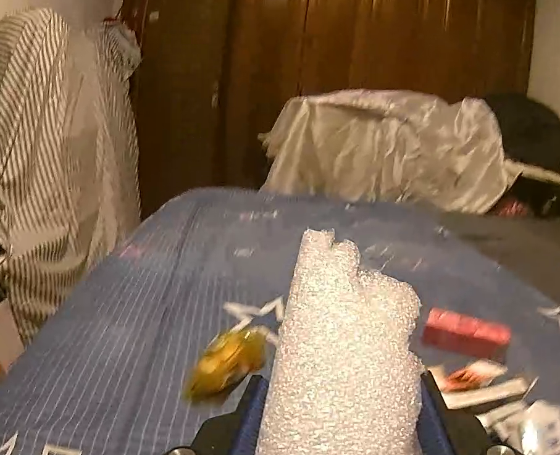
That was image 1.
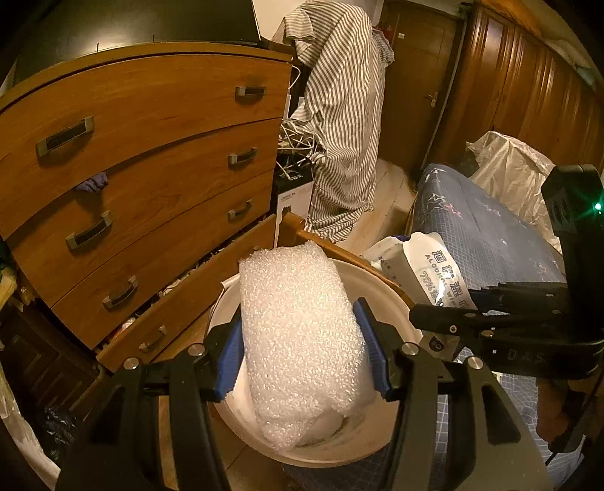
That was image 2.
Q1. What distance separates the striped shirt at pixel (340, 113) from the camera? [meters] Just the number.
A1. 0.997

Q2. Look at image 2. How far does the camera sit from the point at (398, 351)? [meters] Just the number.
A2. 0.072

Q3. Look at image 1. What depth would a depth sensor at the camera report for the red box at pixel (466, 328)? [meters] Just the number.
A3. 0.477

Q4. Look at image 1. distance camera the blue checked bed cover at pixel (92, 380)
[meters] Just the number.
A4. 0.366

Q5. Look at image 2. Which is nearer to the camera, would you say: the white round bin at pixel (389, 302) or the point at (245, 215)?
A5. white round bin at pixel (389, 302)

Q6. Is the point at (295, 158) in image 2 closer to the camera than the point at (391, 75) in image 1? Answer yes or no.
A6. yes

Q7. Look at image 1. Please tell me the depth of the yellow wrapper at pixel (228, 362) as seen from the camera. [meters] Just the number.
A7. 0.377

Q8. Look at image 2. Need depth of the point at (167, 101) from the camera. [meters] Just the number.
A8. 0.301

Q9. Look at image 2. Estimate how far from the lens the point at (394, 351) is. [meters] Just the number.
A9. 0.075

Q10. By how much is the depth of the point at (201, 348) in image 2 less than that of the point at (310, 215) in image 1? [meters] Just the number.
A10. 1.037

